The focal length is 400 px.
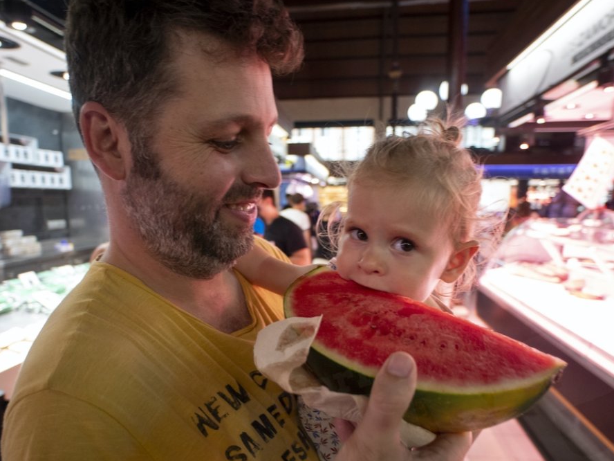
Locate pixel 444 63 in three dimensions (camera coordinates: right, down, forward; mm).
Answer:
(3112, -3784, 9203)

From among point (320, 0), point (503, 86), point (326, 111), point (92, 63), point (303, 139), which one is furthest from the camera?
point (303, 139)

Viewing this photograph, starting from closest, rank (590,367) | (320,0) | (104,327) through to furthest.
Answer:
(104,327), (590,367), (320,0)

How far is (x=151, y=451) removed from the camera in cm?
77

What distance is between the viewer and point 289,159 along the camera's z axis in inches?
515

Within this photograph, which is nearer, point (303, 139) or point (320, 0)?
point (320, 0)

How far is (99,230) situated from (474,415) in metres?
9.26

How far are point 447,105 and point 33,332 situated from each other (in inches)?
123

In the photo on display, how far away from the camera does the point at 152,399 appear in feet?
2.64

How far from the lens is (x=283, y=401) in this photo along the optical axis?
3.29 ft

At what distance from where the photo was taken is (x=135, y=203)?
1.07 meters

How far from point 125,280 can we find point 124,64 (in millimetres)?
537

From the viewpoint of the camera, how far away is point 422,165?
4.00 ft

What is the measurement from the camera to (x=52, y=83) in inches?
204

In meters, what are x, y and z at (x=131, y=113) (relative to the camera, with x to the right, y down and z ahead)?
(-0.46, -0.30, 1.02)

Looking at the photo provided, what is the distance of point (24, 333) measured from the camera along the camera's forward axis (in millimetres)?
2840

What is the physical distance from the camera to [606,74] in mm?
4114

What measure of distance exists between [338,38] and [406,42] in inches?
57.9

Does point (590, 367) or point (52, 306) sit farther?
point (52, 306)

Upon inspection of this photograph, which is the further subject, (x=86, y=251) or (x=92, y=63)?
(x=86, y=251)

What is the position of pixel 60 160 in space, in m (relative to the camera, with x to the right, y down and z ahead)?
(-4.66, -1.32, 7.38)

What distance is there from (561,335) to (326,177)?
1934cm

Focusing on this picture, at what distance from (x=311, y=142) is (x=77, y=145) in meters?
8.43
